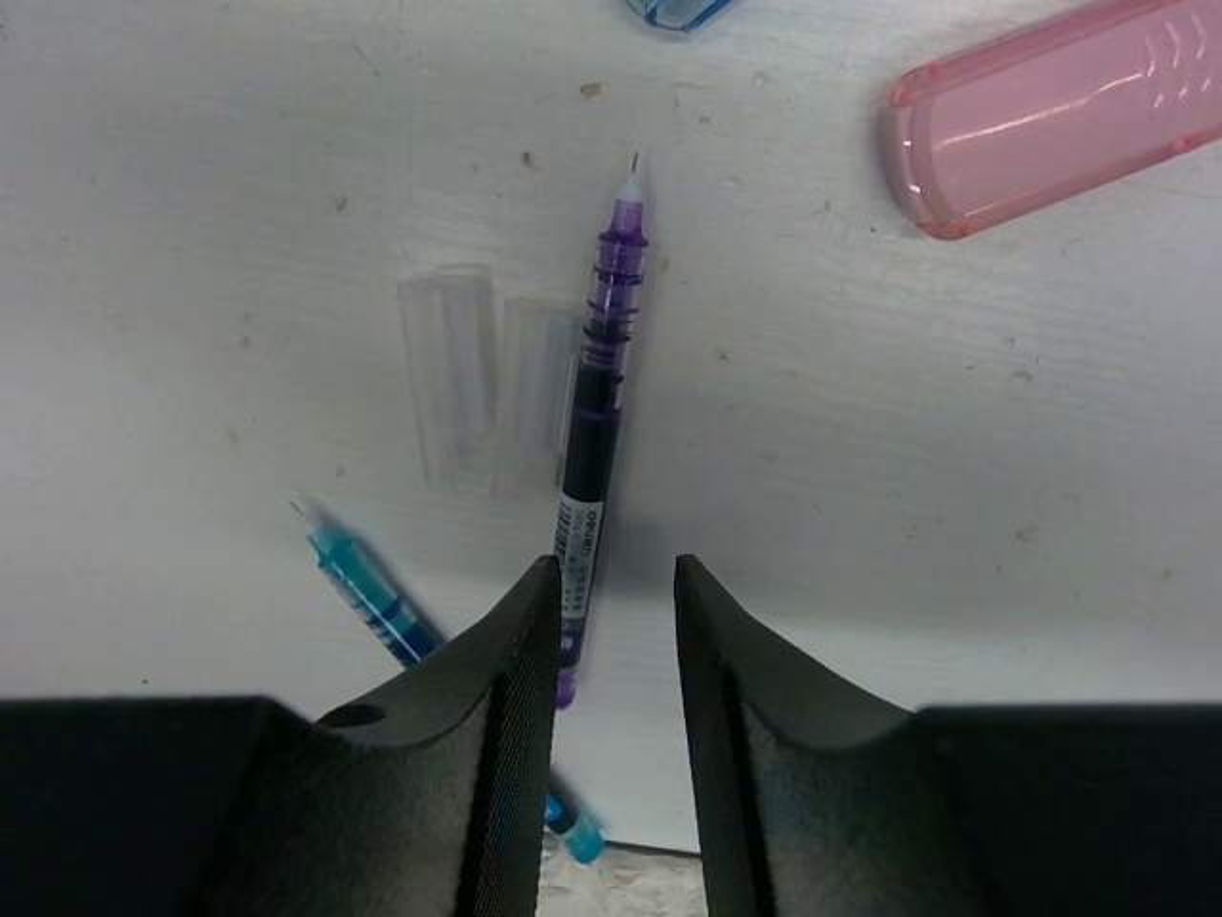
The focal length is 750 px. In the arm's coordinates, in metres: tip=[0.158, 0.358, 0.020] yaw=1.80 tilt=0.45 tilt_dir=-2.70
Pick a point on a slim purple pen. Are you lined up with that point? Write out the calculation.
Slim purple pen: pixel (598, 413)
Spot straight below the gripper: (626, 525)
Error right in the image: about -0.005 m
Error up in the image: about 0.029 m
Image right, in the arm's axes = (cos(yaw), sin(yaw)) = (cos(1.80), sin(1.80)) = (-0.227, 0.974)
Image up, in the arm's axes = (-sin(yaw), cos(yaw)) = (-0.974, -0.227)
Move = error right * image right + error up * image up = -0.005 * (-0.227, 0.974) + 0.029 * (-0.974, -0.227) = (-0.027, -0.011) m
Target = tip + move = (0.158, 0.358) + (-0.027, -0.011) = (0.131, 0.347) m
Distance to move = sqrt((-0.027)^2 + (-0.011)^2) = 0.029 m
Lined up (within 0.02 m)? 0.029 >= 0.02, so no
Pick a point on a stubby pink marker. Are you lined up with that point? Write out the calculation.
Stubby pink marker: pixel (1070, 107)
Spot straight below the gripper: (626, 525)
Error right in the image: about 0.067 m
Error up in the image: about 0.082 m
Image right, in the arm's axes = (cos(yaw), sin(yaw)) = (cos(1.80), sin(1.80)) = (-0.227, 0.974)
Image up, in the arm's axes = (-sin(yaw), cos(yaw)) = (-0.974, -0.227)
Move = error right * image right + error up * image up = 0.067 * (-0.227, 0.974) + 0.082 * (-0.974, -0.227) = (-0.095, 0.047) m
Target = tip + move = (0.158, 0.358) + (-0.095, 0.047) = (0.063, 0.405) m
Distance to move = sqrt((-0.095)^2 + 0.047^2) = 0.106 m
Lined up (within 0.02 m)? 0.106 >= 0.02, so no
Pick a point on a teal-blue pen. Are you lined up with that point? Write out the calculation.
Teal-blue pen: pixel (375, 583)
Spot straight below the gripper: (626, 525)
Error right in the image: about -0.056 m
Error up in the image: about -0.016 m
Image right, in the arm's axes = (cos(yaw), sin(yaw)) = (cos(1.80), sin(1.80)) = (-0.227, 0.974)
Image up, in the arm's axes = (-sin(yaw), cos(yaw)) = (-0.974, -0.227)
Move = error right * image right + error up * image up = -0.056 * (-0.227, 0.974) + (-0.016) * (-0.974, -0.227) = (0.028, -0.051) m
Target = tip + move = (0.158, 0.358) + (0.028, -0.051) = (0.186, 0.307) m
Distance to move = sqrt(0.028^2 + (-0.051)^2) = 0.058 m
Lined up (within 0.02 m)? 0.058 >= 0.02, so no
